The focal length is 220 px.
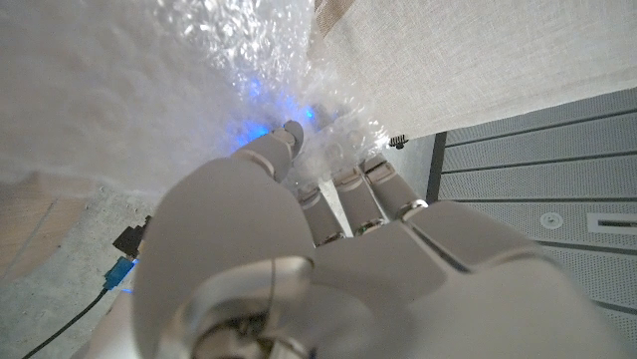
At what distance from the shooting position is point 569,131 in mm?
1104

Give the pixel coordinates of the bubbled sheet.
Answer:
(170,81)

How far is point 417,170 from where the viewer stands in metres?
1.508

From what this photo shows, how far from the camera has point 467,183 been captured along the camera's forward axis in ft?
4.485

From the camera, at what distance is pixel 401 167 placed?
1437mm

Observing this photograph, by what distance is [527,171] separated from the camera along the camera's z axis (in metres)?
1.181

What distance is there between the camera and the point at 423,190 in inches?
59.88

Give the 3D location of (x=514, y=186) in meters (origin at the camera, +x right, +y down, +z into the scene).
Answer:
(1.089, 0.008, 1.203)

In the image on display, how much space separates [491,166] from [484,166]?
34 millimetres

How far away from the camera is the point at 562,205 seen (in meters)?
1.060

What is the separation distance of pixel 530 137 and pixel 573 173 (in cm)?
24.4

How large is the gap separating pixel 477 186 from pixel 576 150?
42.1 centimetres

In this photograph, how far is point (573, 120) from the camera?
43.26 inches

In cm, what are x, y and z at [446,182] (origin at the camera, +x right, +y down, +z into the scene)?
(87.4, -1.4, 145.8)
